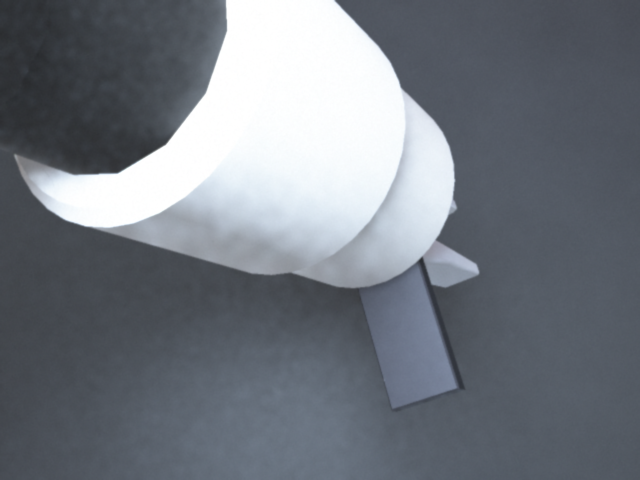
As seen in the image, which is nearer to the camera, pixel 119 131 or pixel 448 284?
pixel 119 131

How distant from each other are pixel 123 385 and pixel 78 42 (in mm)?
339

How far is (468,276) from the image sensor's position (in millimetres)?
281

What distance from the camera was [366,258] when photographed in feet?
0.618

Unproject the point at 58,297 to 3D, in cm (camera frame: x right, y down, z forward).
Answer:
(-15.3, 3.4, 42.3)

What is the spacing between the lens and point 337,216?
15.6cm

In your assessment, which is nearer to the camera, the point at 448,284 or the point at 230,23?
the point at 230,23

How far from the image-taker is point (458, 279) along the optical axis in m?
0.281

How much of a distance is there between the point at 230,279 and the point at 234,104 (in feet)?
1.029

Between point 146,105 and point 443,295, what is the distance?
331 millimetres

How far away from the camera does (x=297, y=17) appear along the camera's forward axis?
0.126m

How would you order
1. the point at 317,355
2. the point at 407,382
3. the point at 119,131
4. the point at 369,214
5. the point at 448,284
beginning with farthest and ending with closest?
the point at 317,355 → the point at 448,284 → the point at 407,382 → the point at 369,214 → the point at 119,131

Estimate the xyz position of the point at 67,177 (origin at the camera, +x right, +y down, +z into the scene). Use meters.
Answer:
(-0.047, -0.012, 0.134)

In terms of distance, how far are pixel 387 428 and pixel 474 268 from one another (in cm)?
15.9

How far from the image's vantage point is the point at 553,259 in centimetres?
43.1

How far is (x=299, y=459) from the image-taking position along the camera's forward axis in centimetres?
40.1

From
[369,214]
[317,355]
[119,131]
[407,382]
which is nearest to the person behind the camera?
[119,131]

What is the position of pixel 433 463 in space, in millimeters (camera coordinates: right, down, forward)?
(63, 124, 401)

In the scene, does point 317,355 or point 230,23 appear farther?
point 317,355

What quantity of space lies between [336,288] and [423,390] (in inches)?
8.89

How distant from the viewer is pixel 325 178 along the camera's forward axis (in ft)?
0.473

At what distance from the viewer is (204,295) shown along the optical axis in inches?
16.69

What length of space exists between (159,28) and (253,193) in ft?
0.115
